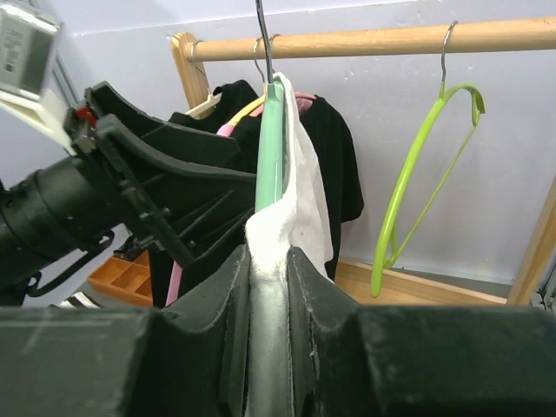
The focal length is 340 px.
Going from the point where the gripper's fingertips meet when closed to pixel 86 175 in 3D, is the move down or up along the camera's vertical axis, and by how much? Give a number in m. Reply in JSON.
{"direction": "up", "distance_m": 0.039}

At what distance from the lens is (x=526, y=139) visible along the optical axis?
61.4 centimetres

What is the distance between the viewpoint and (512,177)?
66.0cm

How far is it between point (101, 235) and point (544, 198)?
0.782 m

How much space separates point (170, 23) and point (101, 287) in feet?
2.195

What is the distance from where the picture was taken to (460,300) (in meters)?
0.713

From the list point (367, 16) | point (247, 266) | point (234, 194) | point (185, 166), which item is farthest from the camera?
point (367, 16)

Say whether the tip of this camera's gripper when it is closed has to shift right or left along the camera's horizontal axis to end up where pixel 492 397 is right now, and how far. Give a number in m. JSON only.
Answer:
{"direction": "right", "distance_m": 0.021}

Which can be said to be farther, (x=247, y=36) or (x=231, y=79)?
(x=231, y=79)

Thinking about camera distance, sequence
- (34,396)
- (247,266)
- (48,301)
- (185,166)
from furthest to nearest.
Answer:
(48,301) > (185,166) > (247,266) > (34,396)

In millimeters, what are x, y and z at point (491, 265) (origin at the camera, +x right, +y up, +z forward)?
(509, -124, 790)

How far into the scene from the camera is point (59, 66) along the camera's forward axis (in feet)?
2.885

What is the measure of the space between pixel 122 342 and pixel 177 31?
32.93 inches

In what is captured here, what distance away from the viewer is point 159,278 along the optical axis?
0.461 m

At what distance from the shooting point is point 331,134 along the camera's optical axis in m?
0.619

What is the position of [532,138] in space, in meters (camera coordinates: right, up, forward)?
(0.468, 0.133, 0.610)

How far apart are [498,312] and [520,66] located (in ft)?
2.280

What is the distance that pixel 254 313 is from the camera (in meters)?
0.121

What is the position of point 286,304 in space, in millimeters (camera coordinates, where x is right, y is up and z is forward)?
(5, -33, 124)

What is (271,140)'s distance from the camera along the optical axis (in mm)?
174

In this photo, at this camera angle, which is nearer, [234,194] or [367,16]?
[234,194]

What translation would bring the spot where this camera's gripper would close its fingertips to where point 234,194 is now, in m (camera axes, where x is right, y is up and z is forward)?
(-0.023, 0.030, 0.076)

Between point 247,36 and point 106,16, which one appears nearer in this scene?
point 247,36

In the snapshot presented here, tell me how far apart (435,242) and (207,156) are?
68.8 centimetres

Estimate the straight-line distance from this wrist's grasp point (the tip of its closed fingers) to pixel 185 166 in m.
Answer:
0.084

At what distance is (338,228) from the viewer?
673mm
